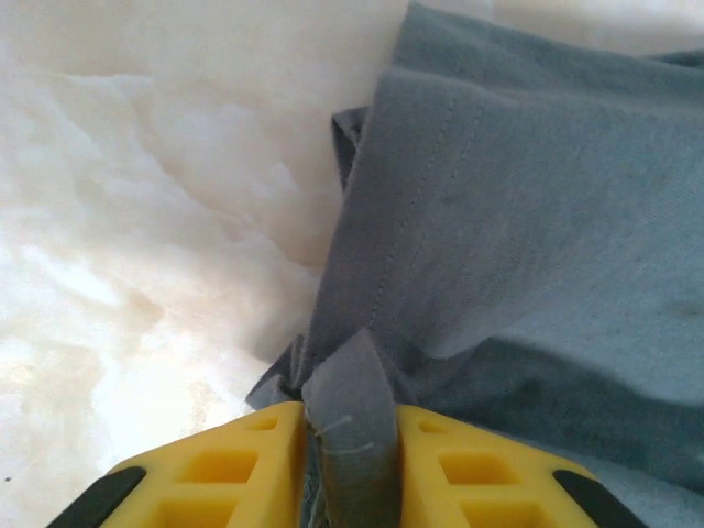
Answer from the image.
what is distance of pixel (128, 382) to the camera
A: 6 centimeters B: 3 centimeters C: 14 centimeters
C
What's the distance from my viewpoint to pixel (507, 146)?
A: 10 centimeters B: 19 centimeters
A
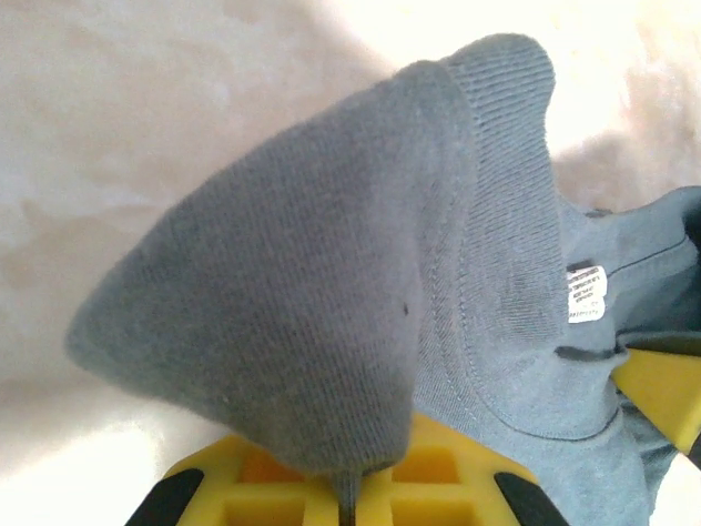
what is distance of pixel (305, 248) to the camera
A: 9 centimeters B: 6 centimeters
B
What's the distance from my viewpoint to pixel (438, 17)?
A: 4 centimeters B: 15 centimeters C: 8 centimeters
B
